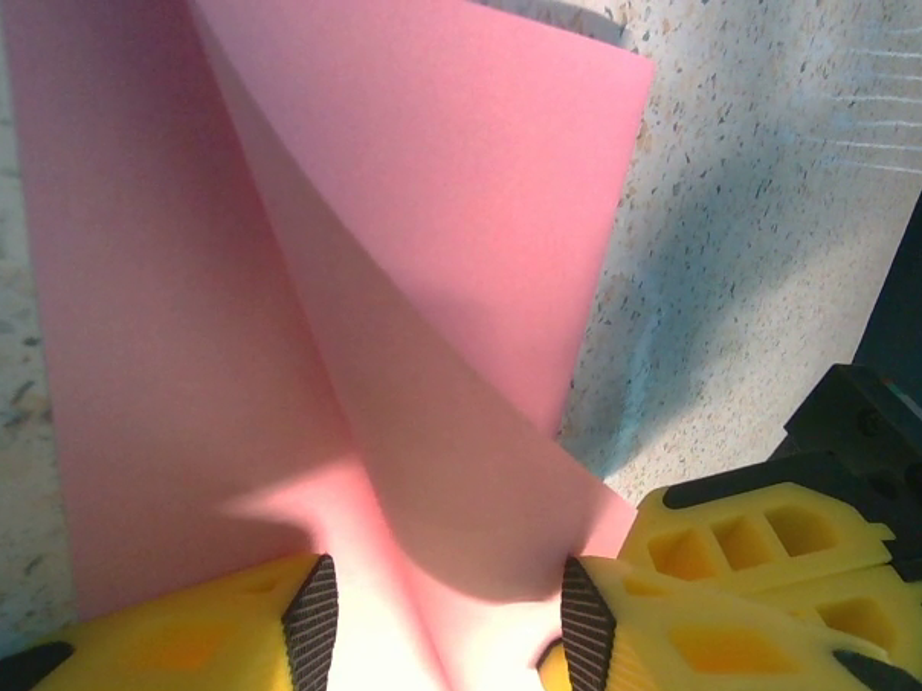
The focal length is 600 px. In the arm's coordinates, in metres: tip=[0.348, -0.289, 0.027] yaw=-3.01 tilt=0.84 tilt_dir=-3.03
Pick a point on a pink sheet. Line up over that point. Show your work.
Pink sheet: at (312, 351)
Spot straight below the gripper: (395, 545)
Offset right in the image: about -0.010 m
Offset up in the image: about 0.040 m
Image right, in the arm's axes = (cos(yaw), sin(yaw)) = (cos(-3.01), sin(-3.01)) = (-0.991, -0.131)
Image up, in the arm's axes = (-sin(yaw), cos(yaw)) = (0.131, -0.991)
Move = offset right * image right + offset up * image up = -0.010 * (-0.991, -0.131) + 0.040 * (0.131, -0.991) = (0.015, -0.038) m
Target = tip + move = (0.348, -0.289) + (0.015, -0.038) = (0.363, -0.327) m
Distance to move = sqrt(0.015^2 + (-0.038)^2) = 0.041 m
Lined up before the move (within 0.02 m)? 0.041 >= 0.02, so no
